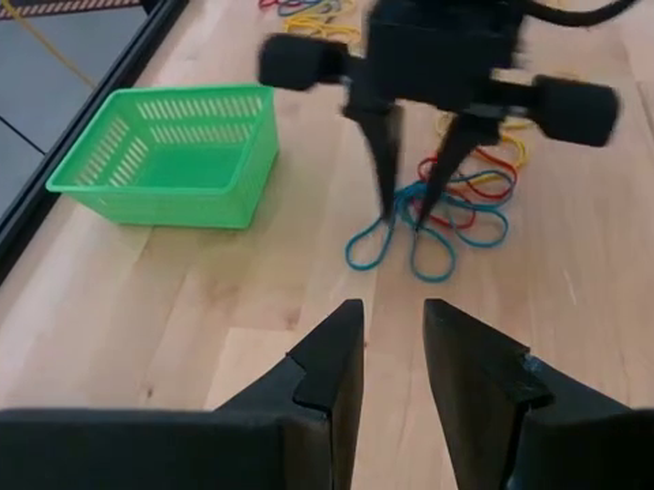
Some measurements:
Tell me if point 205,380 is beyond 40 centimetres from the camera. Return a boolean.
false

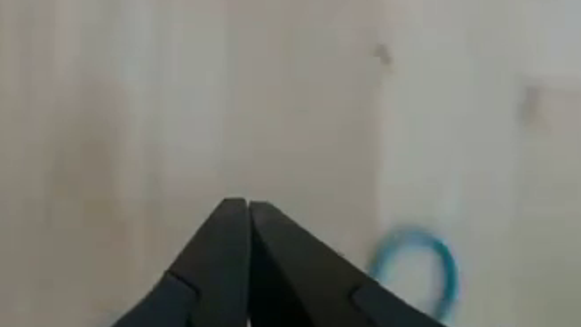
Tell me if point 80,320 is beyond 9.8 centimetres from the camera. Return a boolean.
true

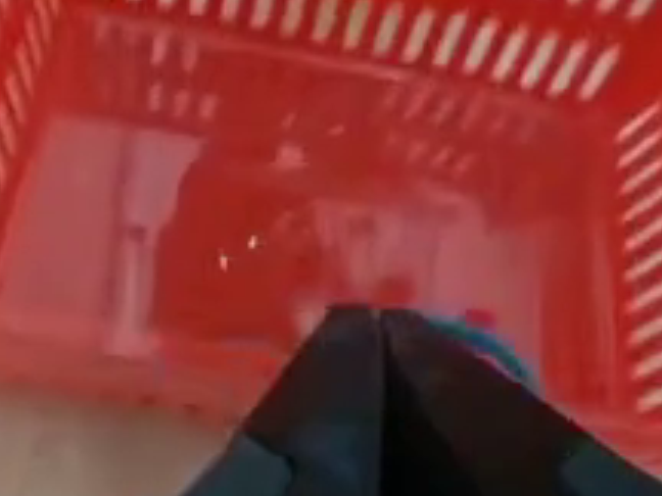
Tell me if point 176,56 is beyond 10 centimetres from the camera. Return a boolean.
true

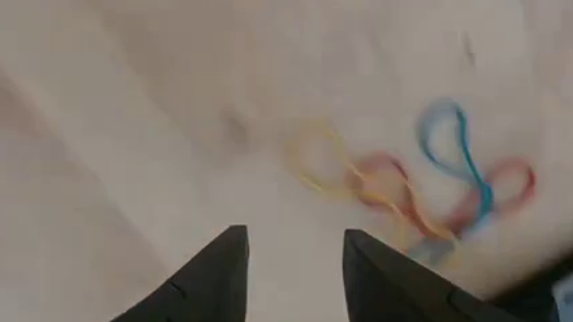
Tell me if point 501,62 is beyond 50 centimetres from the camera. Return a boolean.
false

